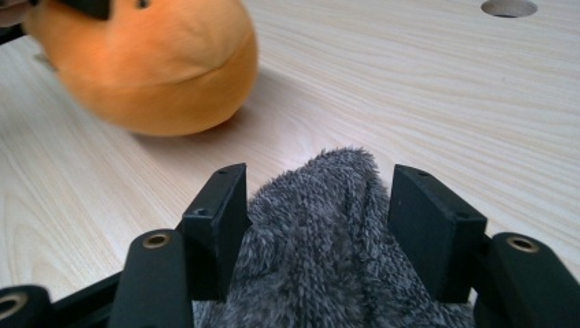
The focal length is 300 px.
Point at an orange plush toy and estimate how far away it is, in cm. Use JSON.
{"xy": [156, 64], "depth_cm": 16.8}
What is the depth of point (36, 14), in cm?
18.9
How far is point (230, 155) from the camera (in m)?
0.219
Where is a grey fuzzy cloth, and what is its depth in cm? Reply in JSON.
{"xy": [324, 275], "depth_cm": 10.7}
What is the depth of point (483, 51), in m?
0.261
